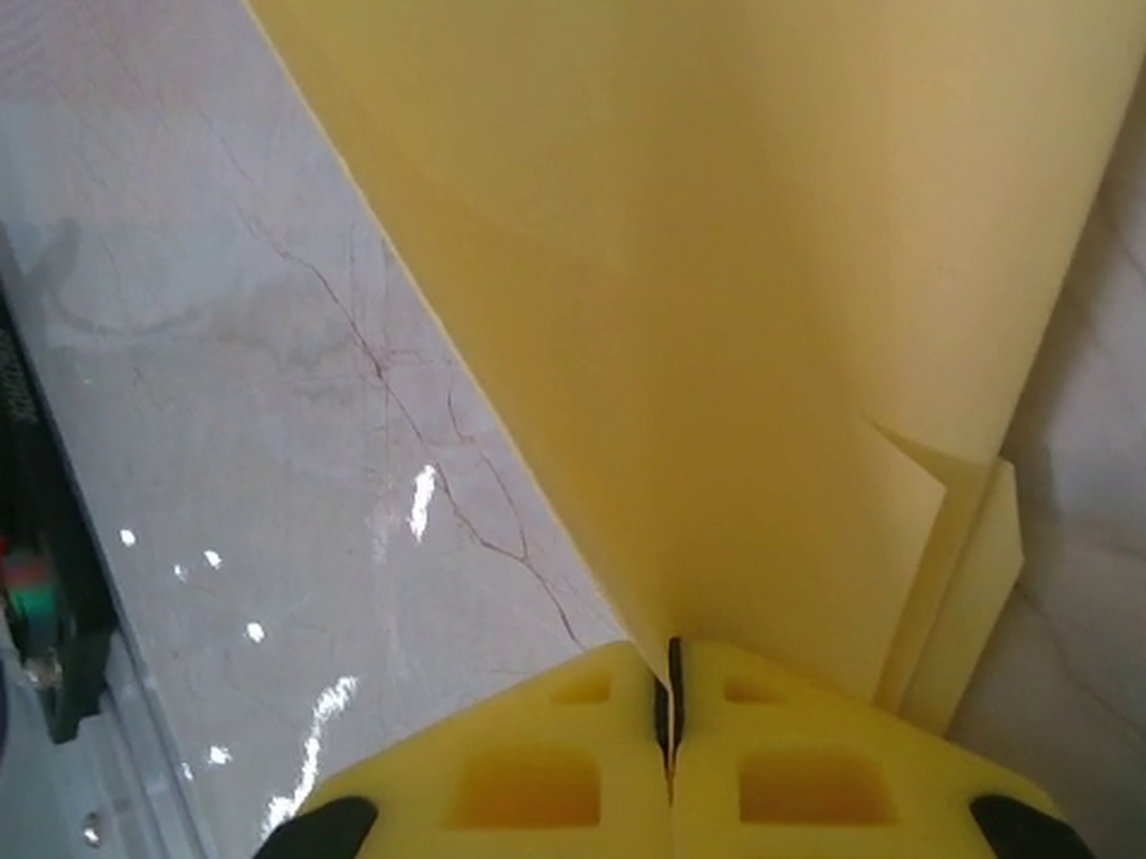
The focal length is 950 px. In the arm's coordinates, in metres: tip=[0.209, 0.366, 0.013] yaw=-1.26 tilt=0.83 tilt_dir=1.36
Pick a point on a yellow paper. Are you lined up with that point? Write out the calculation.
Yellow paper: at (720, 169)
Going straight down, the gripper lands at: (706, 678)
Offset right in the picture: about 0.004 m
Offset up in the picture: about 0.051 m
Picture right, in the arm's axes = (cos(yaw), sin(yaw)) = (cos(-1.26), sin(-1.26)) = (0.306, -0.952)
Picture up, in the arm's axes = (-sin(yaw), cos(yaw)) = (0.952, 0.306)
Move = offset right * picture right + offset up * picture up = 0.004 * (0.306, -0.952) + 0.051 * (0.952, 0.306) = (0.050, 0.012) m
Goal = tip + move = (0.209, 0.366) + (0.050, 0.012) = (0.259, 0.378) m
Length of the move = sqrt(0.050^2 + 0.012^2) = 0.051 m
Lined up (within 0.02 m)? 0.051 >= 0.02, so no
